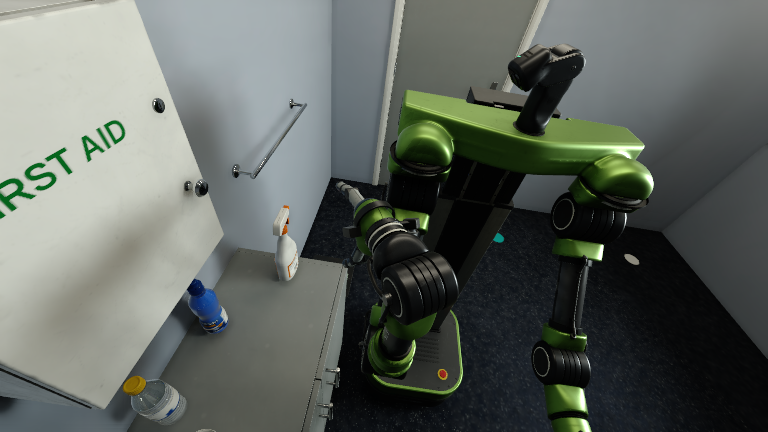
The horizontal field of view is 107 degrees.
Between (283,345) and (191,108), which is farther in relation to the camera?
(283,345)

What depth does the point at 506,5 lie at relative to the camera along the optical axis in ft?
5.694

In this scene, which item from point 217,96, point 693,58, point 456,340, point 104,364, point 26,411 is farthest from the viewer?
point 693,58

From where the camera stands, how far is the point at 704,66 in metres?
1.850

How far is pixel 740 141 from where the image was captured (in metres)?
2.154

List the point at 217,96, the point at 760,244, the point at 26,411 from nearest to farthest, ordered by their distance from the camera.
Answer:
the point at 26,411 < the point at 217,96 < the point at 760,244

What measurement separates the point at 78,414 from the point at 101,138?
1.857 feet

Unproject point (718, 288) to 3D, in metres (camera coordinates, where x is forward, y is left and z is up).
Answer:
(2.294, -2.685, -0.582)

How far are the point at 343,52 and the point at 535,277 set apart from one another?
2182 mm

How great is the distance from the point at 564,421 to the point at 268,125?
4.356 ft

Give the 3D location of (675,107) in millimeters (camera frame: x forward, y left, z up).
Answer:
(2035, -2076, 773)

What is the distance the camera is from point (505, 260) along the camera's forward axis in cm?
228.7

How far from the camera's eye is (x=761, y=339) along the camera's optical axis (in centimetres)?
200.3

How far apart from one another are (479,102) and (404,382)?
1229mm

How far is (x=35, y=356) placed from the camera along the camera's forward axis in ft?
1.054

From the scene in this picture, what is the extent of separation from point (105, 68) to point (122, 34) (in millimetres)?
52

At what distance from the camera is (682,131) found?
7.036ft

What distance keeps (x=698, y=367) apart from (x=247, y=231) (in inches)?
111.29

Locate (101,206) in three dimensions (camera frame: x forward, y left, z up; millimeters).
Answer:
(369, 365, 12)

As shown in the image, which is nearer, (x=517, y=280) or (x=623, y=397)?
(x=623, y=397)

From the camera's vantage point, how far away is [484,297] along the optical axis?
201.2 cm

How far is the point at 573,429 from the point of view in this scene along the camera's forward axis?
2.049 ft
